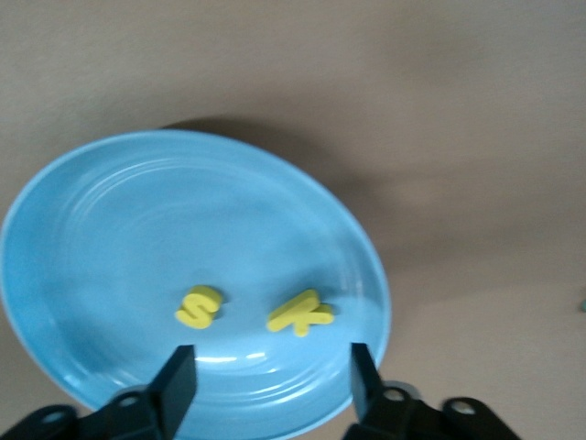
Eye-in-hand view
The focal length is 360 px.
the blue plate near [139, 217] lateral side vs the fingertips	Left
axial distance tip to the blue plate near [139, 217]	18 millimetres
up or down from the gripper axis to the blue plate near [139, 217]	Up
